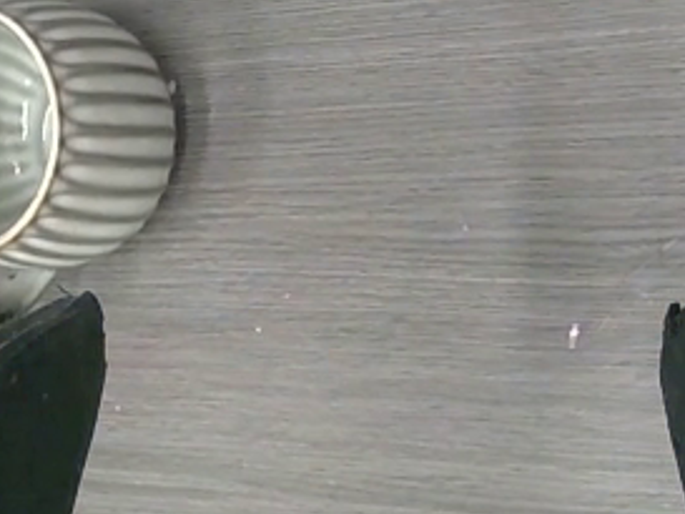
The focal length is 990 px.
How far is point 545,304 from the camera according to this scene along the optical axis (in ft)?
1.114

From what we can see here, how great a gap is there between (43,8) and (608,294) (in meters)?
0.219

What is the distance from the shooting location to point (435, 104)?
35.0cm

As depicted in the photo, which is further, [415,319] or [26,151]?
[26,151]

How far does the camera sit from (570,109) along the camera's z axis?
0.331 meters

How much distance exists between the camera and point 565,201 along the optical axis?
33.4 centimetres

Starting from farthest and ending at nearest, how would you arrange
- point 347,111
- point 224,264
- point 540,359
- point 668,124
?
point 224,264 > point 347,111 > point 540,359 > point 668,124

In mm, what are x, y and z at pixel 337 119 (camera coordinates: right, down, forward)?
(-2, -52, 366)

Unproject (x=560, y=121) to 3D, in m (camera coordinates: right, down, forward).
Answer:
(0.075, -0.047, 0.333)

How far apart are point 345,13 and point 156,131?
0.082 m

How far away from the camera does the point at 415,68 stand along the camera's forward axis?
1.157ft

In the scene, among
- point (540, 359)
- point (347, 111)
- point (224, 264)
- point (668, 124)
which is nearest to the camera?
point (668, 124)

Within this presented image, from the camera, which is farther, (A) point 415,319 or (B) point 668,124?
(A) point 415,319

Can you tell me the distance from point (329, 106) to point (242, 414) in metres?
0.125

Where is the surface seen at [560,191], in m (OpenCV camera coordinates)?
(0.075, -0.023, 0.335)

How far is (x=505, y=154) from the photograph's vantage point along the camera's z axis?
34.1 cm

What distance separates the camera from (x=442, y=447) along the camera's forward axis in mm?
358

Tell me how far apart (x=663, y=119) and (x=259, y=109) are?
15.1 centimetres

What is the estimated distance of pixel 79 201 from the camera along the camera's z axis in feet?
1.121

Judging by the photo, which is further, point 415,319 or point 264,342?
point 264,342

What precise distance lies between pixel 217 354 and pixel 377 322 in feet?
0.229

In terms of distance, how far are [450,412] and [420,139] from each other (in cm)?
9.9

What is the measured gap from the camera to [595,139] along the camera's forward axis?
0.329 metres
